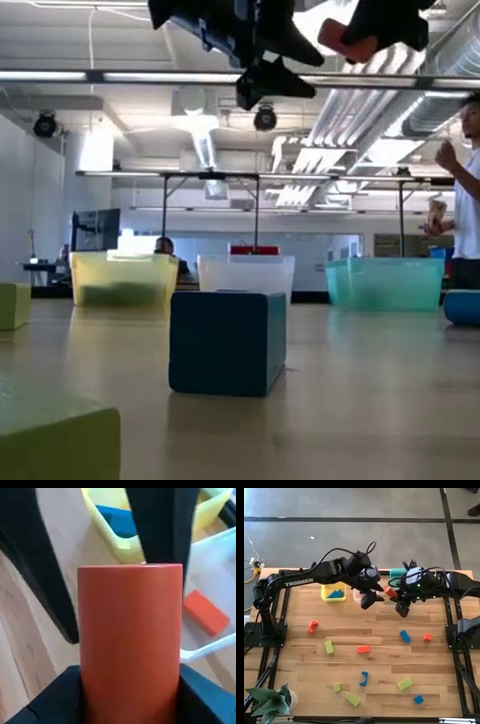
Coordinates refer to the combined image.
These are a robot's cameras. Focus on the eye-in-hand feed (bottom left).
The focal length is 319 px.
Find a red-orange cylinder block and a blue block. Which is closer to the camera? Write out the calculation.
Red-orange cylinder block: at (130, 652), depth ~ 8.3 cm
Blue block: at (116, 519), depth ~ 47.8 cm
Comparison: 8.3 < 47.8
Closer: red-orange cylinder block
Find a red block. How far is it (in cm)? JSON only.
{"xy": [206, 611], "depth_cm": 40.9}
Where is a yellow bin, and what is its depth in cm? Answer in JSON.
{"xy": [212, 491], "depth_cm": 46.2}
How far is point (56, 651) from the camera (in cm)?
42.1
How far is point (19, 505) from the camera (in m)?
0.10
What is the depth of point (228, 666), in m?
0.40
